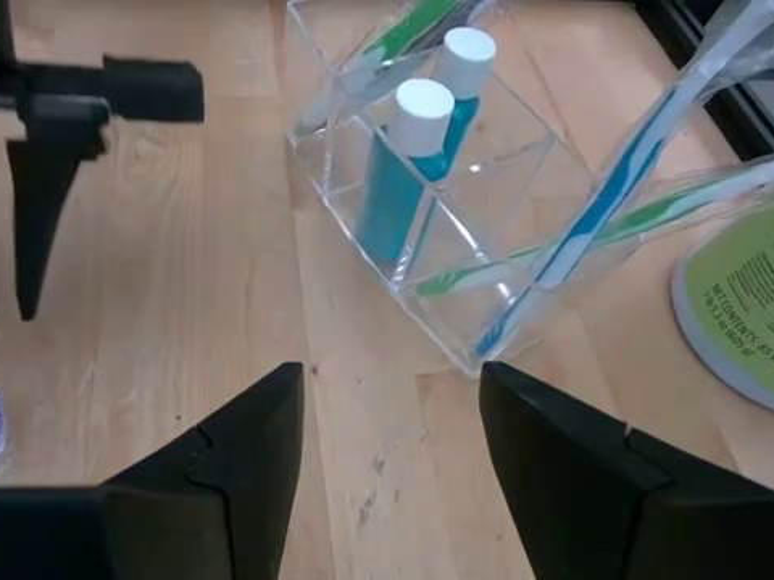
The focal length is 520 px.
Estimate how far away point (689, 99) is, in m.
0.14
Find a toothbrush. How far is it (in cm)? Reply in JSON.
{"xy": [634, 158], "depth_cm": 15.8}
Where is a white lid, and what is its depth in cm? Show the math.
Position in the image: (470, 45)
Endpoints: (438, 54), (489, 71)
Apparent span = sqrt((489 - 438)^2 + (71 - 54)^2) = 54 px
True span ≈ 2.2 cm
Depth = focal length * true span / apparent span = 520 * 2.2 / 54 = 21.2 cm
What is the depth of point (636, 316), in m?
0.27
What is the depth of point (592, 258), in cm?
18.8
